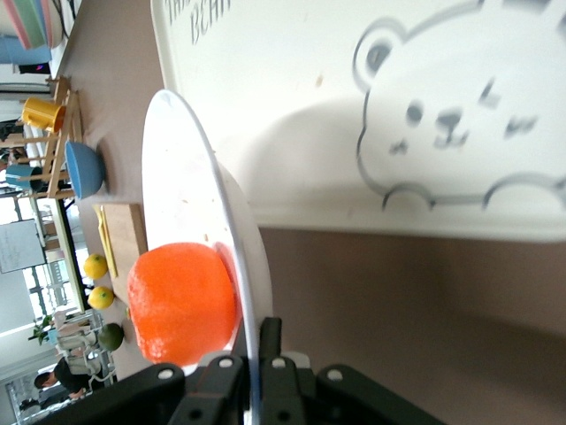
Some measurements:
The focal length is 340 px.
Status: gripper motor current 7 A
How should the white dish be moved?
Keep it level, without tipping it.

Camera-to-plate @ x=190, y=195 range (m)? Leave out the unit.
0.257

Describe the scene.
The photo is turned sideways and shows a brown tabletop with a bright orange object on a white dish, next to a white tray with a cartoon bear drawn on it. Black gripper parts are at the edge, and yellow and green fruit, a wooden board and blue and yellow containers are further back. Behind them is a bright room with a person and a whiteboard.

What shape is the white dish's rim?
The white dish has a round rim.

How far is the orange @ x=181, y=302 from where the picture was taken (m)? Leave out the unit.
0.192

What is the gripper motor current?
The gripper motor current is 7 A.

